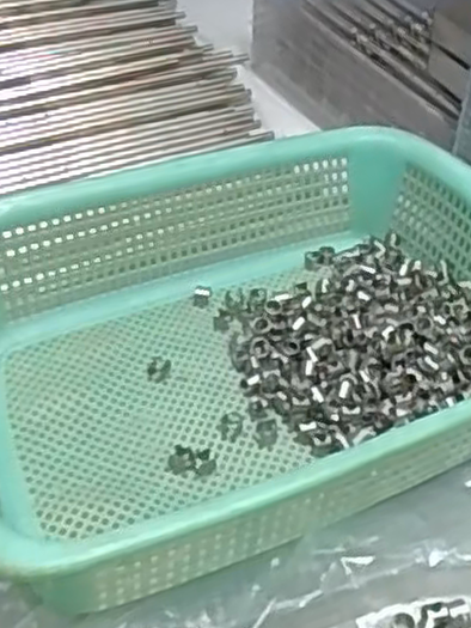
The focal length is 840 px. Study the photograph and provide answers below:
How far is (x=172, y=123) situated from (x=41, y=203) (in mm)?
220

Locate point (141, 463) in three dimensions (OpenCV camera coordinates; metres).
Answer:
(-0.042, 0.067, 0.418)

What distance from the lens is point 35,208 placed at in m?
0.45

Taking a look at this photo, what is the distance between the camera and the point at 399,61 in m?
0.59

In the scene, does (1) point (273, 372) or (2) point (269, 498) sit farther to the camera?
(1) point (273, 372)

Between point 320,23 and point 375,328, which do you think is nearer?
point 375,328

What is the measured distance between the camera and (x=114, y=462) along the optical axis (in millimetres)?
420

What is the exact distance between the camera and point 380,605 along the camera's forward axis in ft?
1.19

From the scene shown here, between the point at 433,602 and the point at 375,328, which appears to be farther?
the point at 375,328

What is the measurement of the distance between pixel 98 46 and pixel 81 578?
1.558 feet

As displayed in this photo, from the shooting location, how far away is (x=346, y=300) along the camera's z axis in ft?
1.56

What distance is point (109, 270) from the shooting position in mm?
486

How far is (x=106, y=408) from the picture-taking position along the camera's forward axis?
1.461ft

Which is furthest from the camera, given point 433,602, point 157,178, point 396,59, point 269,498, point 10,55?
point 10,55

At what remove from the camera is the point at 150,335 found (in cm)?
47.8

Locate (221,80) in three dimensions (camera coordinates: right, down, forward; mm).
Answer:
(-13, -193, 689)

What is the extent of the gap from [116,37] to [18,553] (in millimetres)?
519

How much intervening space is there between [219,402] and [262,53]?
0.38m

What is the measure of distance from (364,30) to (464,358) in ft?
1.01

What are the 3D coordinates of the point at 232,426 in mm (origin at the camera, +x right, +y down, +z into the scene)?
(0, 53, 427)

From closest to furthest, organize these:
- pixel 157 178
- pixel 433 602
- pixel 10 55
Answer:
pixel 433 602, pixel 157 178, pixel 10 55

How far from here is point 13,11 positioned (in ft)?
2.46

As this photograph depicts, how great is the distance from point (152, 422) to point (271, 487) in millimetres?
135
